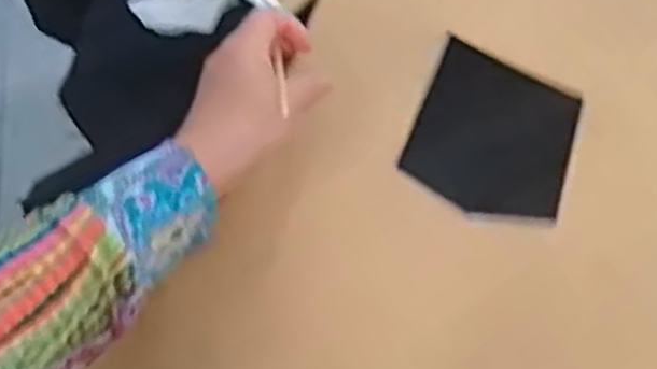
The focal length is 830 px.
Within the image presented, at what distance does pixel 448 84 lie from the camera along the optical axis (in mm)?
587

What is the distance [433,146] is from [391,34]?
8.6 cm

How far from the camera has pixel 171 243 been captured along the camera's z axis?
49.5cm

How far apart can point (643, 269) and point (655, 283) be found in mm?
12

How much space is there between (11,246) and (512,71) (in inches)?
13.39

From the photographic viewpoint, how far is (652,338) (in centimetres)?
49.6

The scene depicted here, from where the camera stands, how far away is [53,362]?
46.2 cm

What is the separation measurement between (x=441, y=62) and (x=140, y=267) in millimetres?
245

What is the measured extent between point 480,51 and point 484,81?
2.3 cm

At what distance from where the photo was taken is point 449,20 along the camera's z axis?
0.596 meters

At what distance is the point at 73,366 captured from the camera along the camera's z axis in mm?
482

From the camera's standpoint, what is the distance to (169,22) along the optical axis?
2.107ft

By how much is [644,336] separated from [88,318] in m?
0.315

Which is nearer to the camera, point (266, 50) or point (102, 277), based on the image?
point (102, 277)

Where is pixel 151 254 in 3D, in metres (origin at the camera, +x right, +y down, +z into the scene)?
(-0.092, 0.036, 0.487)

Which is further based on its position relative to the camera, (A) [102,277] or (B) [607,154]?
(B) [607,154]

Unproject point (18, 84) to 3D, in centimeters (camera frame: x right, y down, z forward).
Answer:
(-66.0, -22.9, 197.0)

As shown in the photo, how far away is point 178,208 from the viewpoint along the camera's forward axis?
48.6 cm

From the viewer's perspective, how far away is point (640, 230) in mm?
540

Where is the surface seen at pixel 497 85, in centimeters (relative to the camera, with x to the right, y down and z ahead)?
(12.3, -7.2, 59.4)
